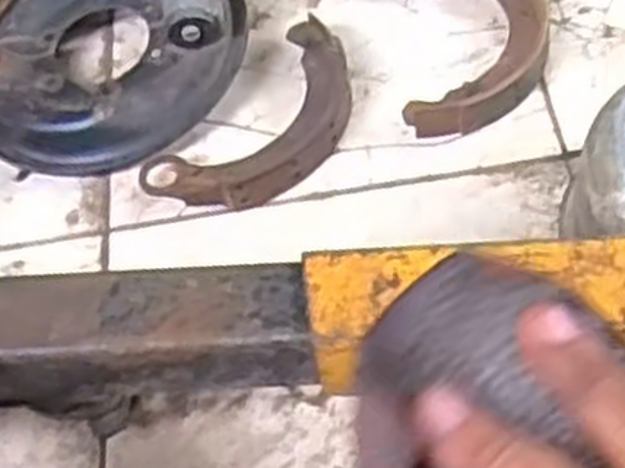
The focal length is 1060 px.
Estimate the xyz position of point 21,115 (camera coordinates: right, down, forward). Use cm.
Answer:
(-26.1, -10.8, 99.0)

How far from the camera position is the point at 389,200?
3.011 ft

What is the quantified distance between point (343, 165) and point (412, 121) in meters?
0.072

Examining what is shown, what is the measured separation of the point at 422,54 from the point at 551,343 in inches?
29.89

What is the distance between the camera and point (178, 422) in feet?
2.659

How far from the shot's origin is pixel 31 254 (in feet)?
3.057

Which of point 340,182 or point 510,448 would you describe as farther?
point 340,182

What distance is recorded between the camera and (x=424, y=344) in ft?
0.896

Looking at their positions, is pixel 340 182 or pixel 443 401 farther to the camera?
pixel 340 182

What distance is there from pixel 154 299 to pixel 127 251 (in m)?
0.237

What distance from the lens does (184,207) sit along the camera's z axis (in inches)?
36.31

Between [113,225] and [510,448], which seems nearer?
[510,448]

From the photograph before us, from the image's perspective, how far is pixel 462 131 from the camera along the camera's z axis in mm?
934

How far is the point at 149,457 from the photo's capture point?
799 mm

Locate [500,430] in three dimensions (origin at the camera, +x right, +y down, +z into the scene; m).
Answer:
(0.045, 0.047, 0.250)

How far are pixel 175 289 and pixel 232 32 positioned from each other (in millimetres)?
374

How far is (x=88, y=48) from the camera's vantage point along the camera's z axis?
1041 millimetres

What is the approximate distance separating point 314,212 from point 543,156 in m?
0.207

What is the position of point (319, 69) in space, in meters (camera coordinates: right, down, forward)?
(0.006, -0.152, 0.971)

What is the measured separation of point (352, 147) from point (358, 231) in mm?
86

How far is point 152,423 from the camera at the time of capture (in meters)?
0.813
